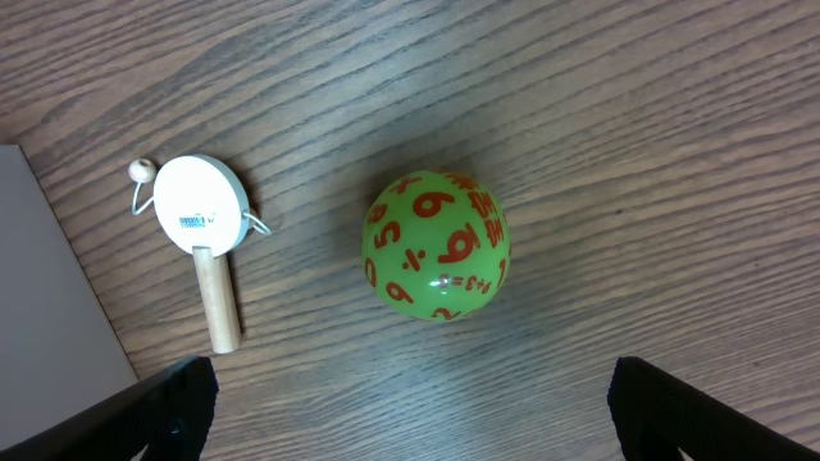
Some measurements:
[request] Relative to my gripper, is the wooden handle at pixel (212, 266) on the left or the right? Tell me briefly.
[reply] Left, as far as I can tell.
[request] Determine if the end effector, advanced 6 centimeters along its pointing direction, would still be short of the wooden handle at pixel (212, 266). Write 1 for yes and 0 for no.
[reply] 1
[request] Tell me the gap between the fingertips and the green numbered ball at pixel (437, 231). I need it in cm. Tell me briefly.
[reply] I'd put it at 6.8 centimeters.
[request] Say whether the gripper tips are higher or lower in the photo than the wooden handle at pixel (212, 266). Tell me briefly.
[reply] The gripper tips are lower in the photo.
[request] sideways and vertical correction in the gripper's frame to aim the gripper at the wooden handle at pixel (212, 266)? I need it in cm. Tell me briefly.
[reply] Go 9.7 centimeters left and 3.2 centimeters down.
